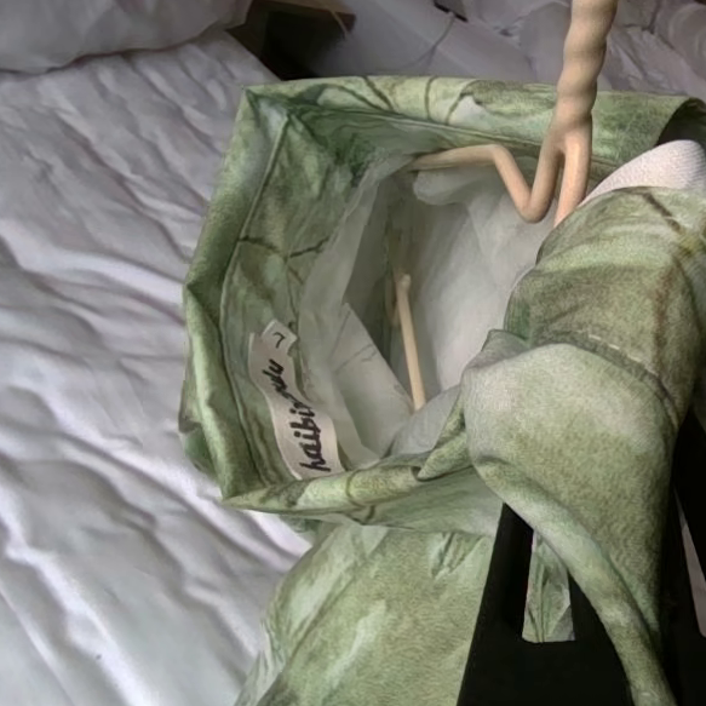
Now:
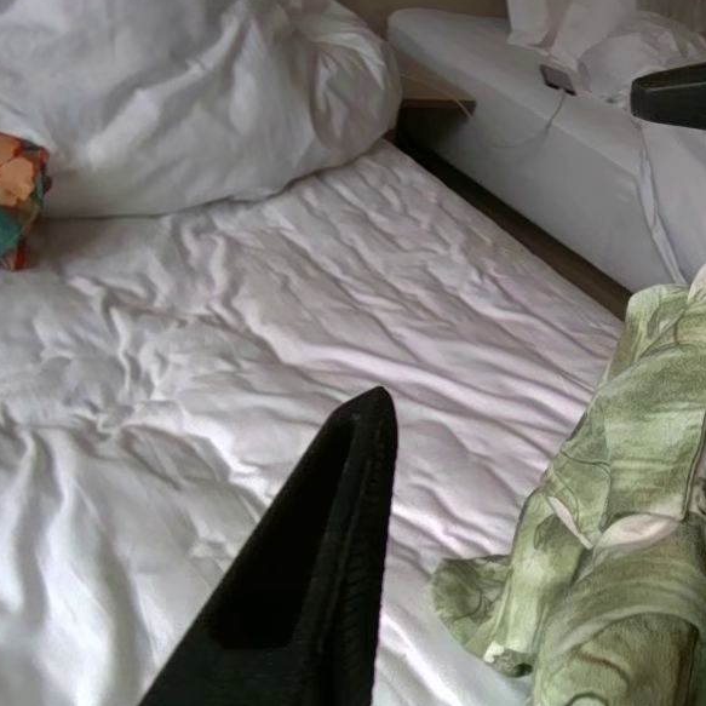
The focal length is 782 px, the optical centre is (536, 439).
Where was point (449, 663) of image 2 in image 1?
[163, 669]
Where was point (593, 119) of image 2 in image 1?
[483, 49]
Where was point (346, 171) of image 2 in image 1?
[165, 57]
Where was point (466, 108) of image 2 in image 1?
[343, 21]
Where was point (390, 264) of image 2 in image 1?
[198, 168]
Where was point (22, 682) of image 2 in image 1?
out of view
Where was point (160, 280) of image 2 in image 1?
out of view
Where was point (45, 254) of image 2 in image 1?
out of view
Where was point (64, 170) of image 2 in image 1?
out of view
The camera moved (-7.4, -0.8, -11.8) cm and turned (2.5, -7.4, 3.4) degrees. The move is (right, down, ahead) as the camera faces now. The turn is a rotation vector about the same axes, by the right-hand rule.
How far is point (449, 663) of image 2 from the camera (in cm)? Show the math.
Same point in image 1: (163, 669)
Lens distortion: small
With the camera's turn undone = (163, 669) rotated by (-2.5, 7.4, -3.4) degrees = (291, 712)
Parallax in x = 291 - 449 = -158 px
Pixels from centre = 291 - 536 = -245 px
Depth = (focal length * move right - pixels from centre * move ahead) / parallax = (782 * (-7.4) - (-245) * (-11.8)) / (-158) = (-5786.8 - 2891) / (-158) = -8677.8 / (-158) = 54.9 cm
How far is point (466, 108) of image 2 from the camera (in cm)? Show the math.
Same point in image 1: (343, 21)
Lens distortion: small
With the camera's turn undone = (343, 21) rotated by (-2.5, 7.4, -3.4) degrees = (428, 82)
Parallax in x = 428 - 466 = -38 px
Pixels from centre = 428 - 536 = -108 px
Depth = (focal length * move right - pixels from centre * move ahead) / parallax = (782 * (-7.4) - (-108) * (-11.8)) / (-38) = (-5786.8 - 1274.4) / (-38) = -7061.2 / (-38) = 185.8 cm
